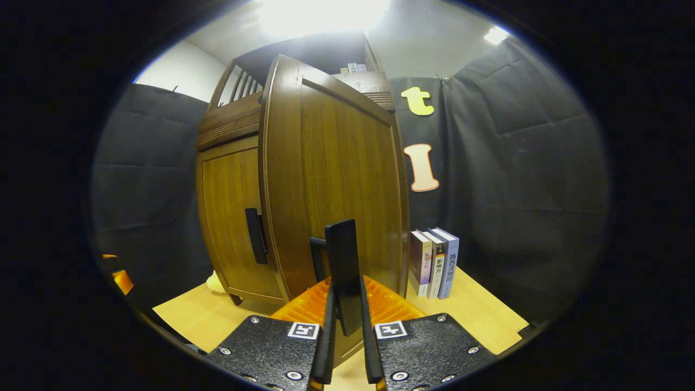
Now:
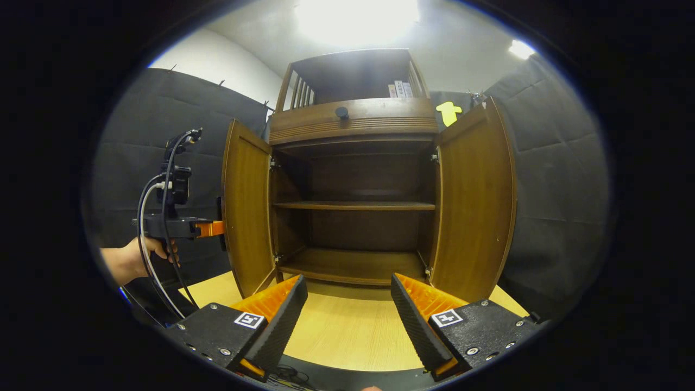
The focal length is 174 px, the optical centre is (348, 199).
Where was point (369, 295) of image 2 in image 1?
hidden
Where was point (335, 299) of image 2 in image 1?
hidden
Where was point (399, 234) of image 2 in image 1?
hidden
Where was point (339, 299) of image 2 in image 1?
hidden
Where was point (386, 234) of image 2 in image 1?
hidden
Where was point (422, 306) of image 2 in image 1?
on the gripper
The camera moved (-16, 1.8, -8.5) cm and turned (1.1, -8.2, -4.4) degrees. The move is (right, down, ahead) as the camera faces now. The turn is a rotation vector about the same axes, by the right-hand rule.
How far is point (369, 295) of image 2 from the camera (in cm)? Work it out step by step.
In image 1: hidden, so can't triangulate
Estimated depth ≈ 54.8 cm
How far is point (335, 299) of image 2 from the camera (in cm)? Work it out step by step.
In image 1: hidden, so can't triangulate
Estimated depth ≈ 52.3 cm
